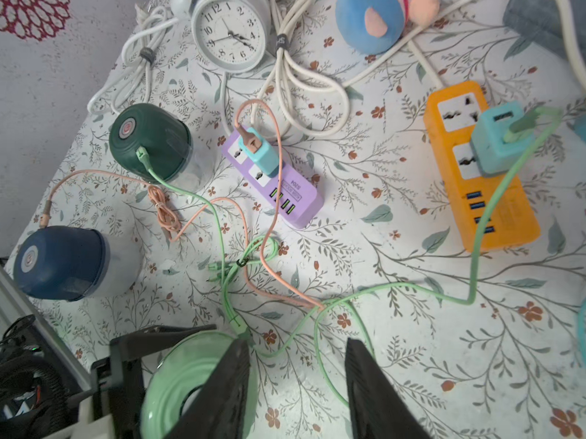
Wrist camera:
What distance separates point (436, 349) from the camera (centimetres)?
23.3 cm.
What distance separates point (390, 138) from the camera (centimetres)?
29.6 cm.
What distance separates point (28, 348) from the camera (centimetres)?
40.2 cm.
